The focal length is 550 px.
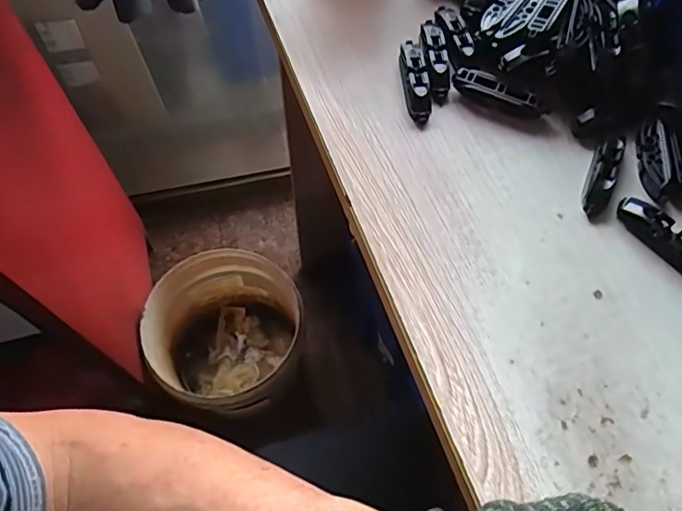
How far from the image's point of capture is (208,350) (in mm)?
1072

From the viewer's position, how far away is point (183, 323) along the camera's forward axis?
3.515ft

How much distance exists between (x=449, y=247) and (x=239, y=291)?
747 mm

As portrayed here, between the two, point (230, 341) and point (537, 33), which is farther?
point (230, 341)

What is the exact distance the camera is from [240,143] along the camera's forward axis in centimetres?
142.2

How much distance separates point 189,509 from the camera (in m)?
0.29

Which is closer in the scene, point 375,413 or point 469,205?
point 469,205

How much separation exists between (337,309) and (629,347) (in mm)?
852

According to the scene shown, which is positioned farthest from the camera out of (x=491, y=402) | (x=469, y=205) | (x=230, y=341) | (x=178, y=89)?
(x=178, y=89)

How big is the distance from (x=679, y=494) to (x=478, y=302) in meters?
0.16

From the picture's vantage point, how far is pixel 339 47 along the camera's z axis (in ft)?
1.63

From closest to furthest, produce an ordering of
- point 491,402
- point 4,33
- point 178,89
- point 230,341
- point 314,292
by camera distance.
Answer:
point 491,402 → point 4,33 → point 230,341 → point 314,292 → point 178,89

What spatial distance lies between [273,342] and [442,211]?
2.502 ft

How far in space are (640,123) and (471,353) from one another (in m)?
0.24

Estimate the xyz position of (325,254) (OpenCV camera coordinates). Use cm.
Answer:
(-3.1, -0.3, 112.5)

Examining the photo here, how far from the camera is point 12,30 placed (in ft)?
2.06

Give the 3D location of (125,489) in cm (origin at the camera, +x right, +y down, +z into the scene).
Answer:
(-11.5, 12.5, 29.8)

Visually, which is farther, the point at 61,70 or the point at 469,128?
the point at 61,70

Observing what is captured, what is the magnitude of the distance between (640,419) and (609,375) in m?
0.03

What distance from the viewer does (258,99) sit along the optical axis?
1312mm

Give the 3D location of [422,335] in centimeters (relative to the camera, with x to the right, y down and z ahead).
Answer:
(5.5, 5.4, 36.6)

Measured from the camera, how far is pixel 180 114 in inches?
53.69

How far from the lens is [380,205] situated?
1.355 ft
